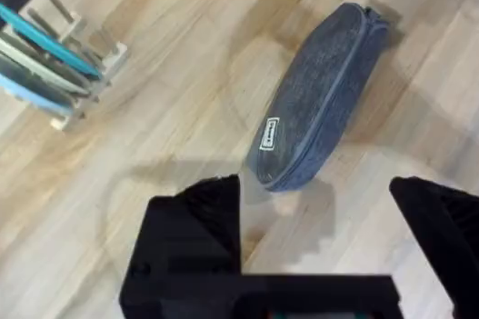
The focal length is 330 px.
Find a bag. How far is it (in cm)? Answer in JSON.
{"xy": [316, 95], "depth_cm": 33.3}
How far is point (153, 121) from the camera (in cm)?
40.3
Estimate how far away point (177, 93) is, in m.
0.411
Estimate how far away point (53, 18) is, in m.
0.410
